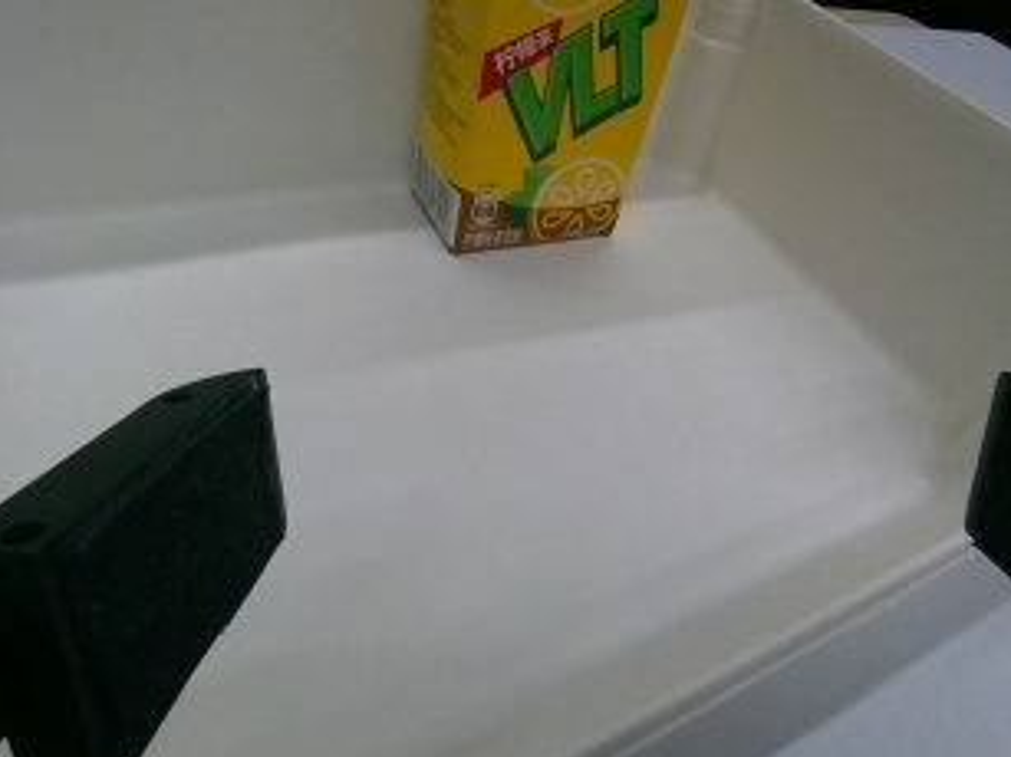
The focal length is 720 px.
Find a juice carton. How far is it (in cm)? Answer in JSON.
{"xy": [541, 67], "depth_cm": 20.1}
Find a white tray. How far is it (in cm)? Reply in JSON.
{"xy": [630, 432], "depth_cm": 20.0}
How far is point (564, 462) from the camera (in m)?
0.188
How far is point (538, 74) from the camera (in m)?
0.202
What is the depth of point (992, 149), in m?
0.205
